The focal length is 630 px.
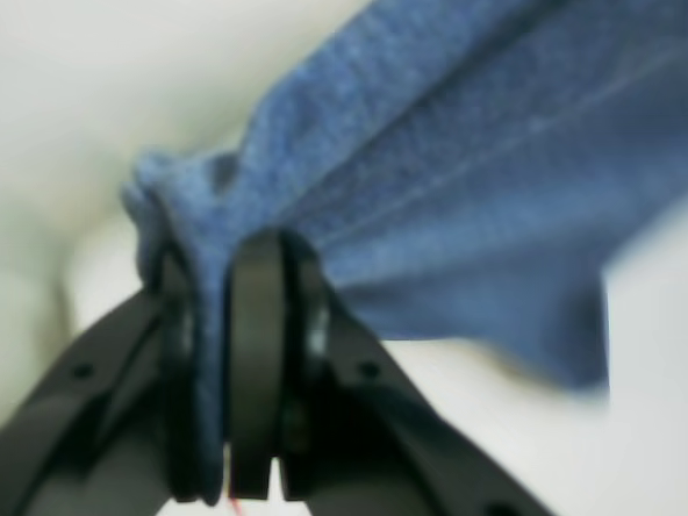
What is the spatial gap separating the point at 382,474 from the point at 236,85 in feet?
2.050

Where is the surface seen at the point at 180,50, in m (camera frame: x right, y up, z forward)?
(-0.158, 0.198, 0.604)

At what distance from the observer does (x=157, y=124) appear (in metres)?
0.665

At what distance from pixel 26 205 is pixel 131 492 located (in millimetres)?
710

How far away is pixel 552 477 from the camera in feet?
1.320

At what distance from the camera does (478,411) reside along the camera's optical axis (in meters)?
0.436

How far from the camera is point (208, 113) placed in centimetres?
67.6

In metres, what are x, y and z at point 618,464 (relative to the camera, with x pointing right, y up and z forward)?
(0.157, -0.121, 0.390)

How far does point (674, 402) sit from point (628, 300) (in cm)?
6.7

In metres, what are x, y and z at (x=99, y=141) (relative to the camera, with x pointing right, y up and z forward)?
(-0.264, 0.126, 0.658)

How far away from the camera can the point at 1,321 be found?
2.404ft

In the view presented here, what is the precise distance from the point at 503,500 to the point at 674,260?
1.303ft

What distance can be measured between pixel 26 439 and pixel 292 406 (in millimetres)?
40

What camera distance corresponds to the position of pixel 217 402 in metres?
0.095

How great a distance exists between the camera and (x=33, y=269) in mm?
784

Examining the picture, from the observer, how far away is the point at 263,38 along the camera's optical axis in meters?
0.625

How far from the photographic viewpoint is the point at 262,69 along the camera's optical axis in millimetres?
649
